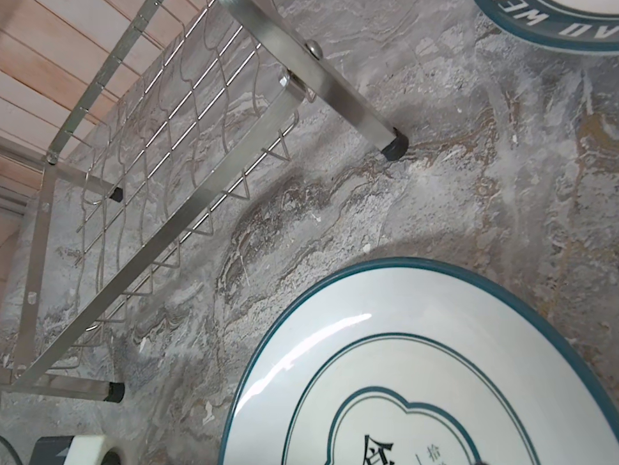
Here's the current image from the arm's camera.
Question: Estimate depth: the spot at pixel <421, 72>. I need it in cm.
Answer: Approx. 25.8 centimeters

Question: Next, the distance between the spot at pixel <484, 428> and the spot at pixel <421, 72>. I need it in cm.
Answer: Approx. 18.7 centimeters

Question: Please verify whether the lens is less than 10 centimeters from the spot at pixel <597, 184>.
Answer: No

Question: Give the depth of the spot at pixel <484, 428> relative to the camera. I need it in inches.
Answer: Approx. 6.8 inches

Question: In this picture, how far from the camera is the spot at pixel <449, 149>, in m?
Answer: Approx. 0.228 meters

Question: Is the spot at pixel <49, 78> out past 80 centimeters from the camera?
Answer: No

